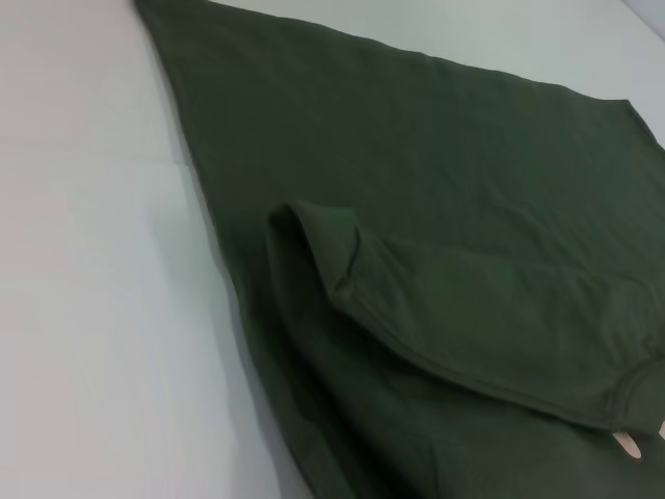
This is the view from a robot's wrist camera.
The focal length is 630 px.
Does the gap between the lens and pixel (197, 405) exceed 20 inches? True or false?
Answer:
False
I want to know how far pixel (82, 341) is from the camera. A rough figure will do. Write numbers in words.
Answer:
Nine inches
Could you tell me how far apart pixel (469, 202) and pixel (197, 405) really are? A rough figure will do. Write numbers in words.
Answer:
Nine inches
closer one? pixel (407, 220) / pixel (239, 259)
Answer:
Pixel (239, 259)
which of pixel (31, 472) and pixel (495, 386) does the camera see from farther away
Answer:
Pixel (495, 386)
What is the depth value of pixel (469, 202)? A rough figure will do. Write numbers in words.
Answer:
Sixteen inches
